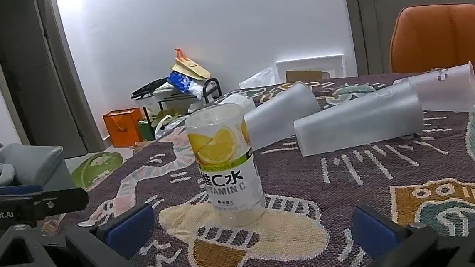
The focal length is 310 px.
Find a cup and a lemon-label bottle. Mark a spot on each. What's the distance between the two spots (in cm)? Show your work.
Cup: at (387, 113), depth ≈ 40.3 cm
Lemon-label bottle: at (219, 139), depth ≈ 29.7 cm
Difference in the image plane ≈ 22.4 cm
Depth difference = 40.3 - 29.7 = 10.6 cm
Straight-line distance = sqrt(difference in the image plane^2 + depth difference^2) = sqrt(22.4^2 + 10.6^2) = 24.8 cm
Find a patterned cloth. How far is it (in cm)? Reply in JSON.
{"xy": [456, 177], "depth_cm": 30.9}
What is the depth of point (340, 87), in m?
0.675
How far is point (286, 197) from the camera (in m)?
0.374
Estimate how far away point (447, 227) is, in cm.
24.6
